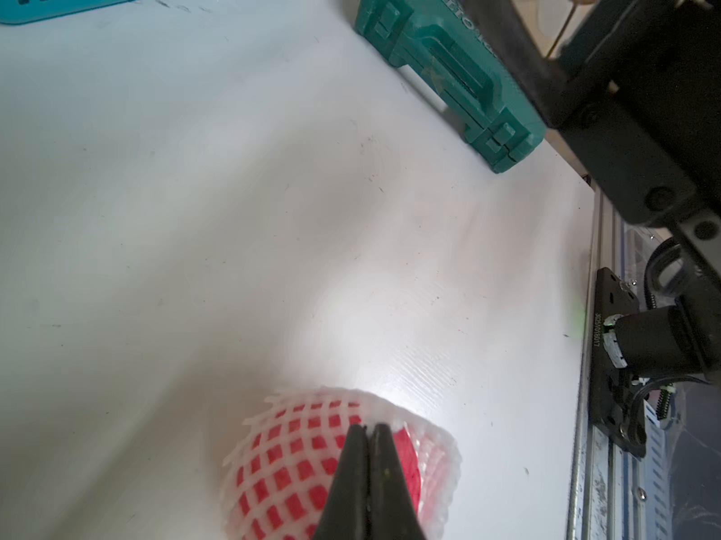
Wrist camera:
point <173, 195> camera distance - 7.5 in
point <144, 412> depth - 5.9 in
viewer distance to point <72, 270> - 6.2 in
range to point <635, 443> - 11.3 in
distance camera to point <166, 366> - 6.3 in
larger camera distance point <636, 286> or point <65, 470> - Point <636, 286>
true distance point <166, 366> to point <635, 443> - 16.0 in
